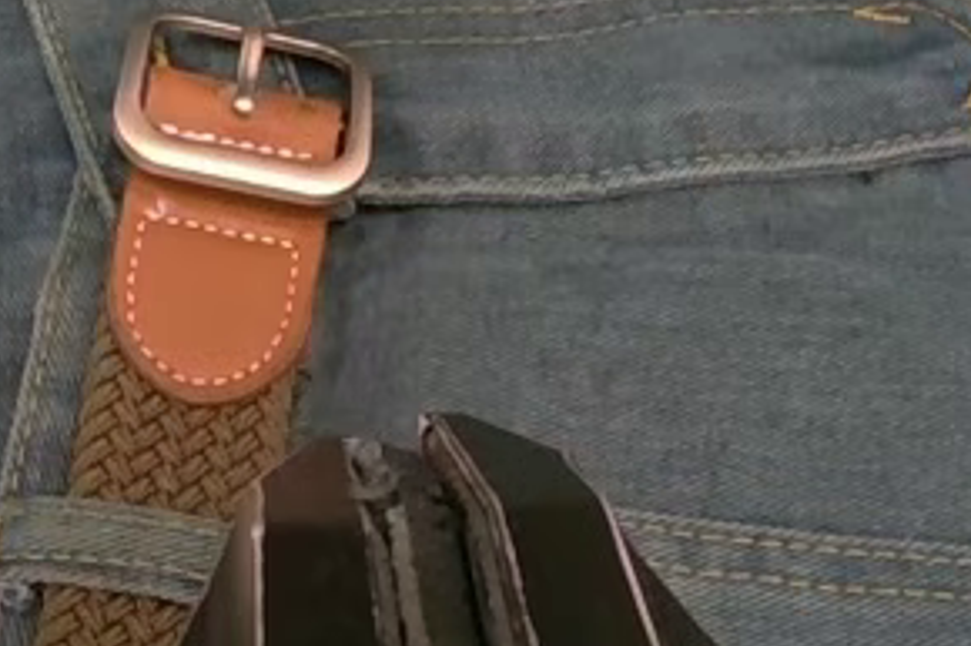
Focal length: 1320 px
<question>In the robot's view, is the buckle wider than 2 in? True or false?</question>
<answer>false</answer>
<question>With respect to the woven belt located at (249, 165), what is the relative position of the buckle located at (323, 185) along the camera's left/right, up/down and forward/back axes?</question>
<answer>0.3 in to the right, 0.1 in down and 0.1 in forward</answer>
